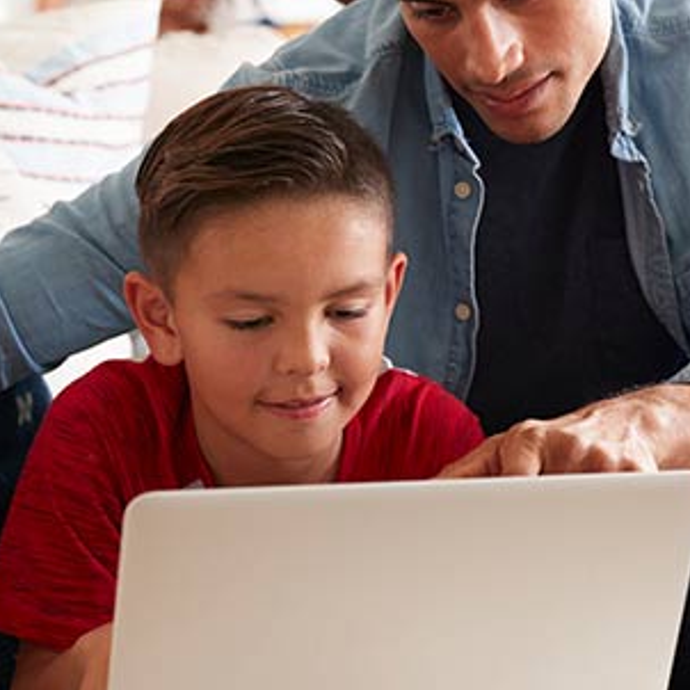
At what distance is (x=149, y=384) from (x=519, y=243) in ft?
1.45

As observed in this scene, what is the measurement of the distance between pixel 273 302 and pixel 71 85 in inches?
52.5

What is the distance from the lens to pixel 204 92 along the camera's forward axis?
10.0 feet

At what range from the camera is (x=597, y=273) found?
170 centimetres

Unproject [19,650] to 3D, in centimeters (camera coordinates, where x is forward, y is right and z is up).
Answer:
(138, -23, -21)

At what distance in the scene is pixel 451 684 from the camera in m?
1.08

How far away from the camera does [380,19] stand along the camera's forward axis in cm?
174

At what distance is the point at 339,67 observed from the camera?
1.73 meters

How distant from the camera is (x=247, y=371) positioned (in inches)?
51.0

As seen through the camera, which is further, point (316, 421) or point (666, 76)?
point (666, 76)

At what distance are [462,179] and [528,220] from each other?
76mm

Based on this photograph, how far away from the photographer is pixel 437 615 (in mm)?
1055

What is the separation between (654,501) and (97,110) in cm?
157

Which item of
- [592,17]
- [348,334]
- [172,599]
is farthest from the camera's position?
[592,17]

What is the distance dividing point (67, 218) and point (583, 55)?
430mm

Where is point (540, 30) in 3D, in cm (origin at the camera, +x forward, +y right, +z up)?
(152, 15, 24)

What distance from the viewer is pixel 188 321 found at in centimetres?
131

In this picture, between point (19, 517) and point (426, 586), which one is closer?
point (426, 586)

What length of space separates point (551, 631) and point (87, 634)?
0.34 meters

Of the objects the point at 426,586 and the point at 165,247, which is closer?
the point at 426,586

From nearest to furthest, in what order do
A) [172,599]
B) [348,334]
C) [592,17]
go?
[172,599] < [348,334] < [592,17]

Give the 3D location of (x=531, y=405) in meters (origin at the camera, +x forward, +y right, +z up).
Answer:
(1.73, 0.16, -0.05)

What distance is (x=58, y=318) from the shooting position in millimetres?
1499
